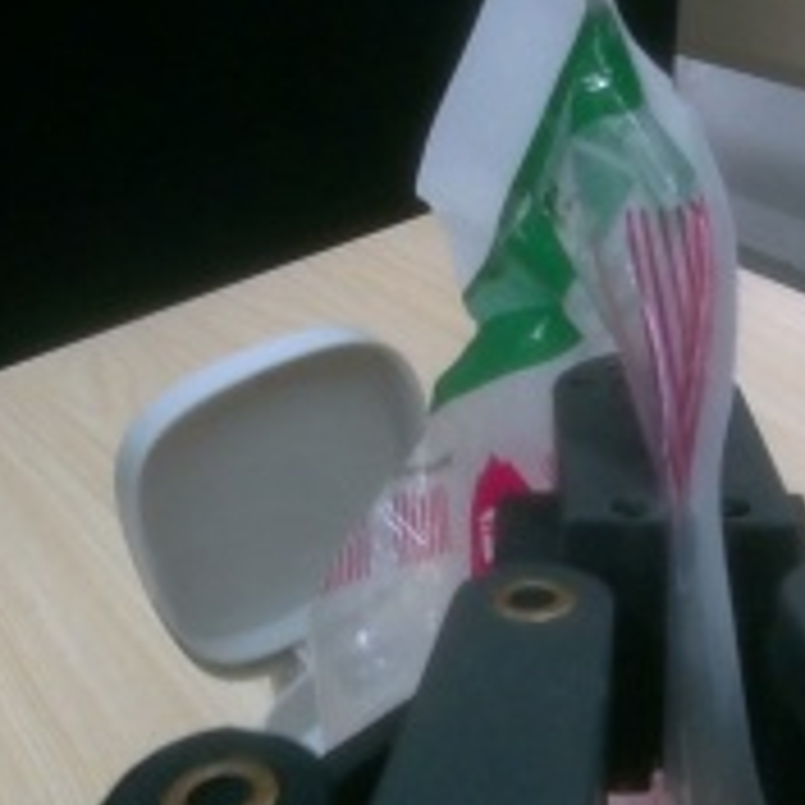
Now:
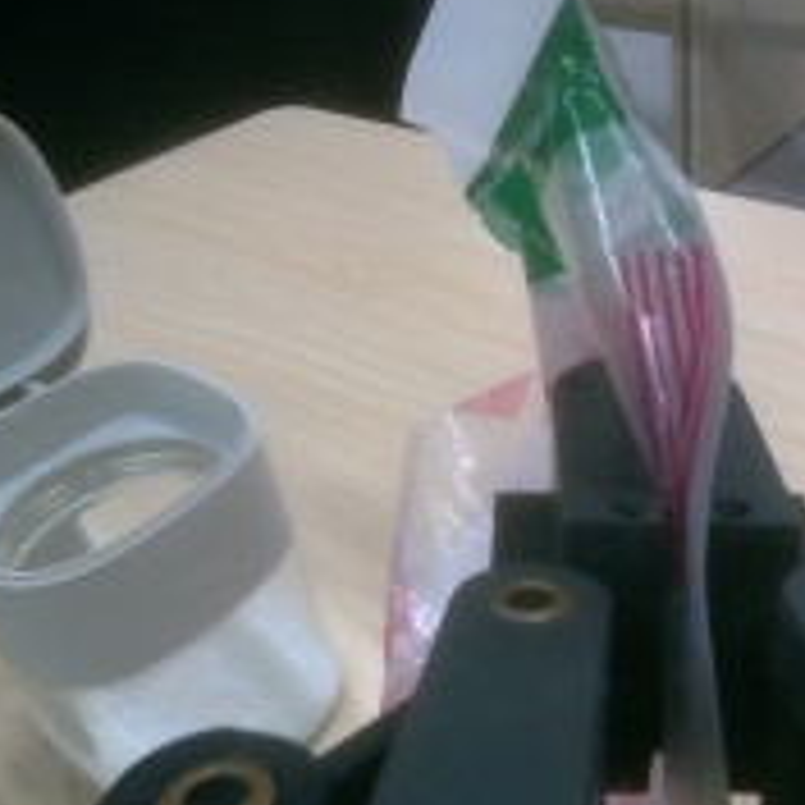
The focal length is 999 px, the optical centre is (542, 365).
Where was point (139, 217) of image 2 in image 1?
[384, 296]
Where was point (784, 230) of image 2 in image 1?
out of view
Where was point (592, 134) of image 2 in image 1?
moved
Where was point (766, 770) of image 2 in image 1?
on the gripper
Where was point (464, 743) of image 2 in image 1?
on the gripper
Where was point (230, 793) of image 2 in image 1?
on the gripper
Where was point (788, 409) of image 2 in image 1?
out of view
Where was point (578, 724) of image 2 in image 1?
on the gripper
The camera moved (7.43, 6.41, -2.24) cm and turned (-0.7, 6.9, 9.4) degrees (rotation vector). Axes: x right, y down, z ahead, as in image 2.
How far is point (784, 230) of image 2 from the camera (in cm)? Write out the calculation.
Match in image 1: out of view, so can't triangulate
Depth by eye ≈ 52.9 cm
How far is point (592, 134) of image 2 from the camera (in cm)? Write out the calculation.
Match in image 1: it moved, so can't triangulate
Depth by eye ≈ 10.3 cm
